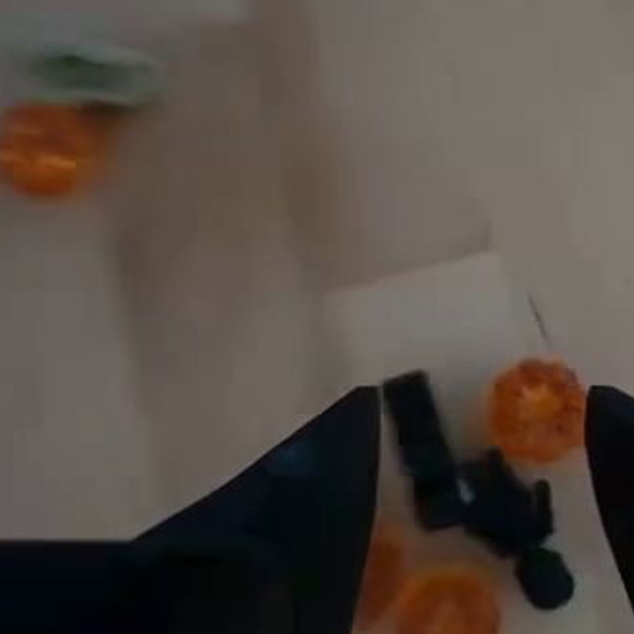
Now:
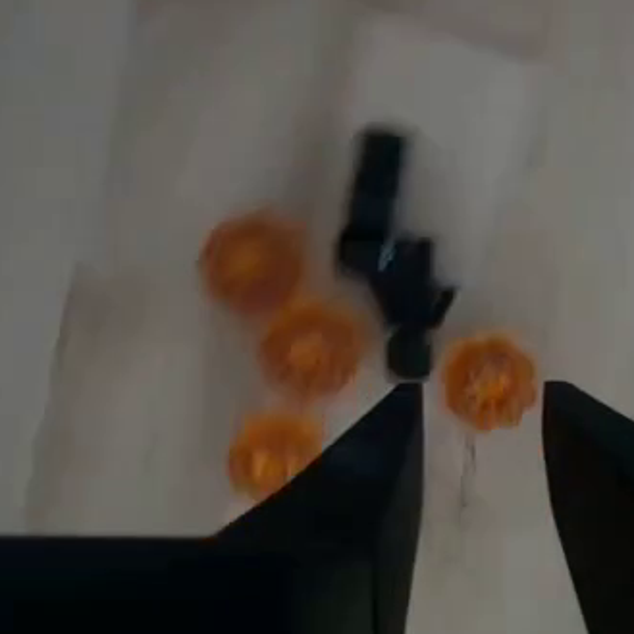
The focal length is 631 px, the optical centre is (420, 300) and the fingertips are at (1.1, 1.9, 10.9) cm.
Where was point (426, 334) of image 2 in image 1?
[547, 541]
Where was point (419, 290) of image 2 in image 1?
[513, 505]
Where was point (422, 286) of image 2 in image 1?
[514, 491]
